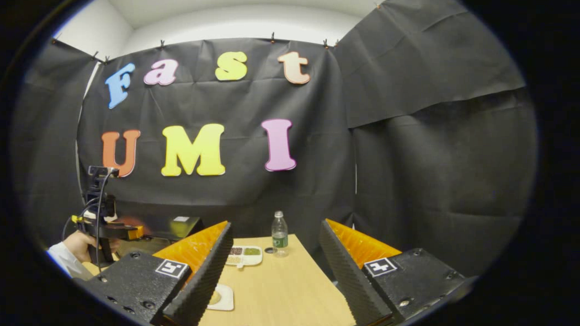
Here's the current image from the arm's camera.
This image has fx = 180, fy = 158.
**Question:** How far is the surface at (x=322, y=99) from me, looking through this camera?
(A) 106 centimeters
(B) 158 centimeters
**Answer:** (A)

**Question:** The surface at (x=287, y=43) vs the surface at (x=186, y=121): is the first one farther from the camera?
(A) Yes
(B) No
**Answer:** (A)

**Question:** From the camera, how far is the surface at (x=286, y=182)?
(A) 50 centimeters
(B) 35 centimeters
(C) 70 centimeters
(D) 100 centimeters
**Answer:** (D)

**Question:** distance from the surface at (x=260, y=206) to the surface at (x=367, y=222)?
(A) 64 centimeters
(B) 136 centimeters
**Answer:** (A)

